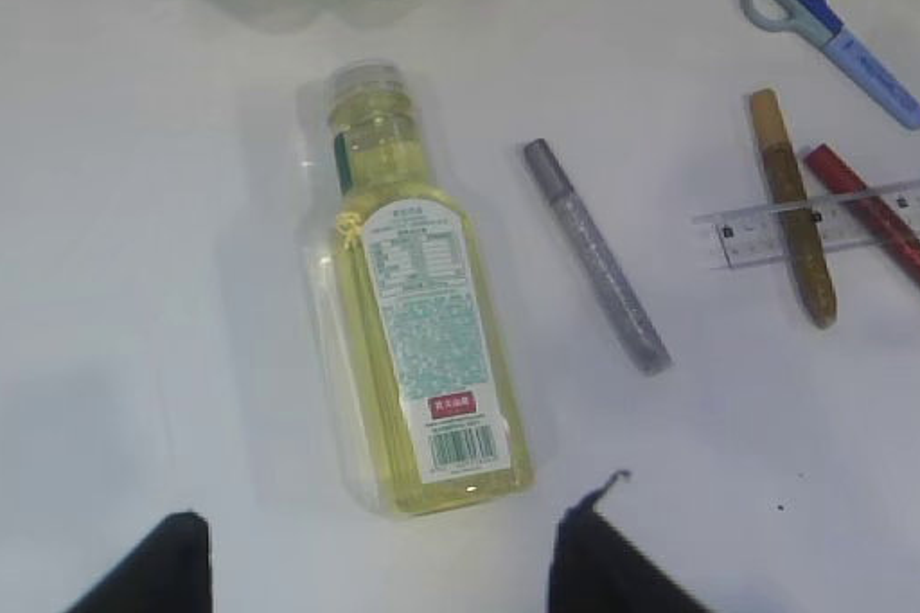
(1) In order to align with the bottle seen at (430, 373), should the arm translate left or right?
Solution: right
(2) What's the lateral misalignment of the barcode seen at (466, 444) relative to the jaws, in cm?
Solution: 3.5 to the right
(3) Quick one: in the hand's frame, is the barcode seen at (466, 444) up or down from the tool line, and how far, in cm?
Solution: 9.0 down
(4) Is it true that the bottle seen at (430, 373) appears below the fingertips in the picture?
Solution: no
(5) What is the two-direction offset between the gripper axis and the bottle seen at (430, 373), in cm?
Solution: 2.2 to the right, then 6.6 down
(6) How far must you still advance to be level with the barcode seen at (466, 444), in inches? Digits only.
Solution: 8.1
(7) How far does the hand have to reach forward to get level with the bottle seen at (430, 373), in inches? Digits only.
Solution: 8.8
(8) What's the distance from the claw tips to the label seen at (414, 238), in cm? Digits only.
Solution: 25.7
